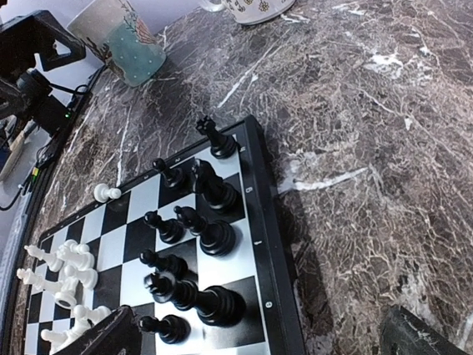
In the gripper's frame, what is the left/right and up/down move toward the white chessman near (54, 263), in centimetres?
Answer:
18.4 centimetres left and 6.7 centimetres down
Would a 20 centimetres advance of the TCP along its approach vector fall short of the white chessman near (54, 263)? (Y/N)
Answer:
N
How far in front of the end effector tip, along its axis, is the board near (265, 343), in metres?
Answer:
0.005 metres
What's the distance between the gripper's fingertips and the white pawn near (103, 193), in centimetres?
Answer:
17.9 centimetres
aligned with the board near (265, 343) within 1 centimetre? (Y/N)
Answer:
N
